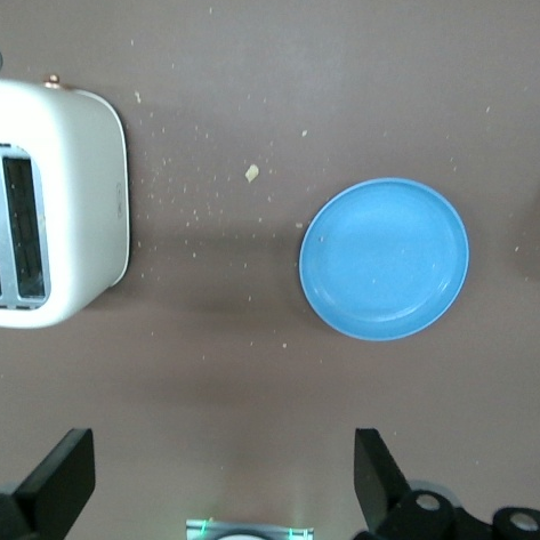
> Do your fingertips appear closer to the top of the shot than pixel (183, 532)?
Yes.
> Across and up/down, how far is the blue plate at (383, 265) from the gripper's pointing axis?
Right by 16.8 cm, up by 3.6 cm.
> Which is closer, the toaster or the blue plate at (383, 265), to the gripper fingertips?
The toaster.
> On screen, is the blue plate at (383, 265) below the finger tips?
No.
